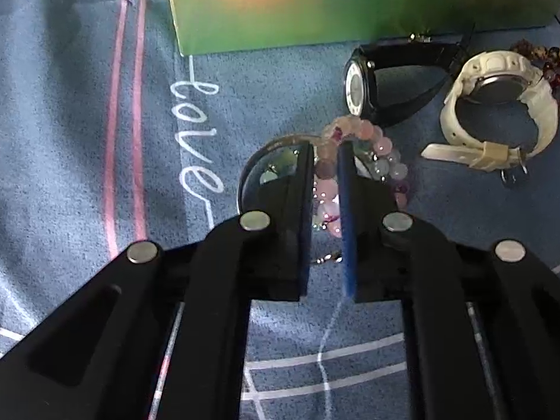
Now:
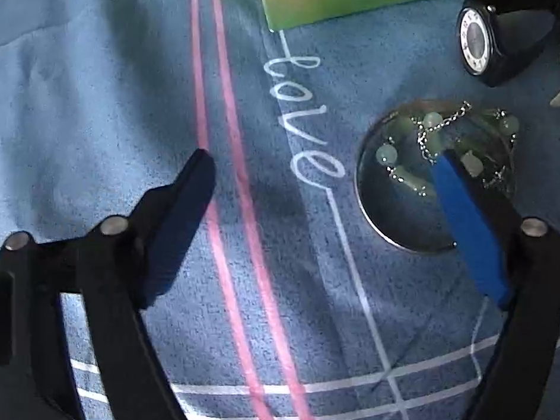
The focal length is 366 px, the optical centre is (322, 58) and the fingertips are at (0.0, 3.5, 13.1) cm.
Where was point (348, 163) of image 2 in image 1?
[228, 182]
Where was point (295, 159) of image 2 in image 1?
[184, 171]
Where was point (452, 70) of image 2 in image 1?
[335, 112]
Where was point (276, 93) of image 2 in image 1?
[176, 112]
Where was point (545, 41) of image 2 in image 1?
[431, 95]
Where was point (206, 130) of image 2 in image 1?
[114, 135]
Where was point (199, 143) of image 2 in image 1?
[107, 146]
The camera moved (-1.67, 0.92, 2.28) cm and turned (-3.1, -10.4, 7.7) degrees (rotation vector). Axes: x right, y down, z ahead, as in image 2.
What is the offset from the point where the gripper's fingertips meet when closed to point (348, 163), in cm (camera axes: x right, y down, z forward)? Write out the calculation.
In image 1: (228, 182)
Lens distortion: too large to triangulate
Depth ~ 13.7 cm
Right of the camera ~ 1.0 cm
Down from the camera ~ 4.1 cm
Offset = (right, down, depth) - fingertips = (1.0, 4.1, 13.7) - (0.0, 3.5, 13.1) = (1.0, 0.6, 0.6) cm
Between the fingers? yes
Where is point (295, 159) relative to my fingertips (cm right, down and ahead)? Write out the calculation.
In image 1: (184, 171)
Lens distortion: too large to triangulate
Depth ~ 14.0 cm
Right of the camera = (x - centre x) * depth / focal length = (295 - 322) * 14.0 / 366 = -1.0 cm
Down from the camera = (y - centre y) * depth / focal length = (159 - 58) * 14.0 / 366 = 3.9 cm
Offset = (right, down, depth) - fingertips = (-1.0, 3.9, 14.0) - (0.0, 3.5, 13.1) = (-1.0, 0.4, 0.9) cm
Between the fingers? maybe
